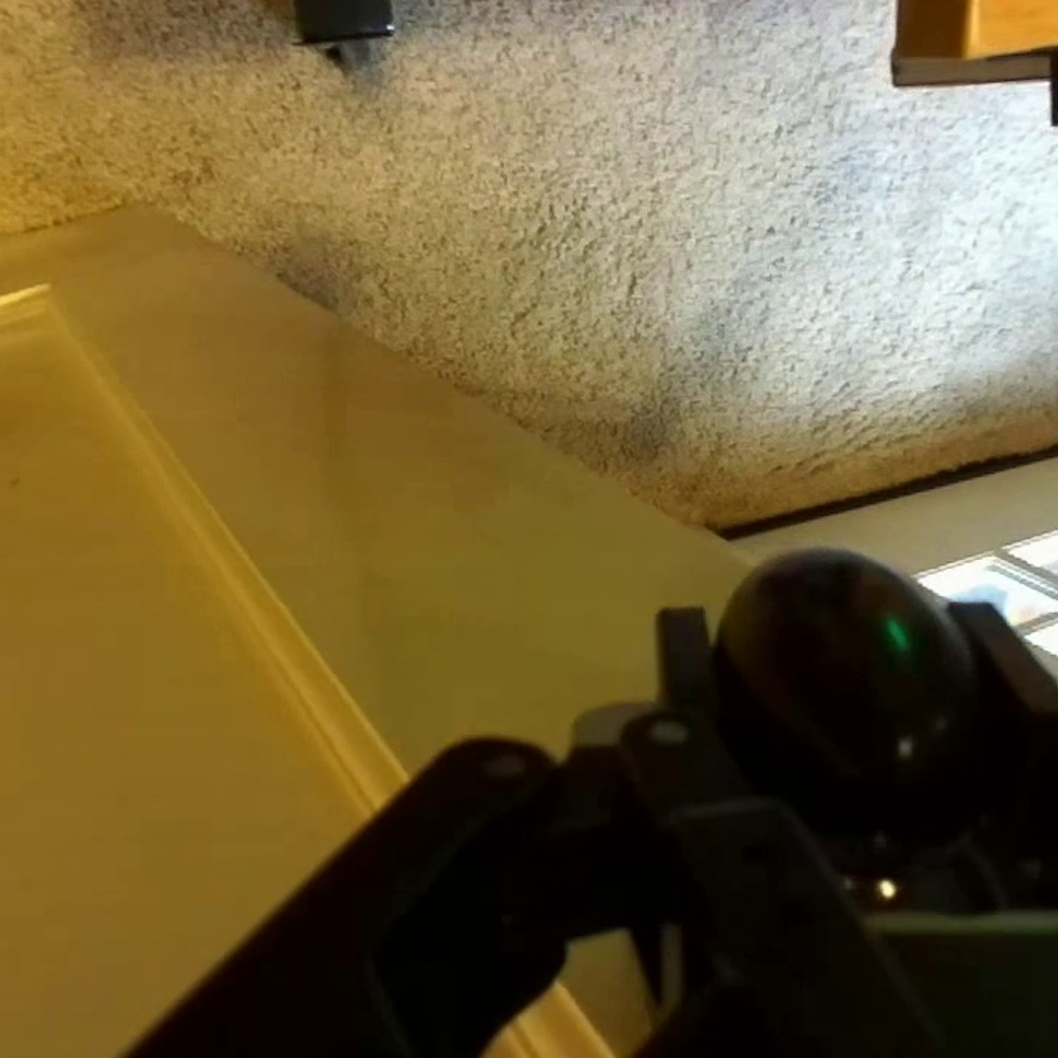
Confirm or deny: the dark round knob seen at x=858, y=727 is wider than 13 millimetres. Yes
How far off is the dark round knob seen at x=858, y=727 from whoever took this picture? 5.3 inches
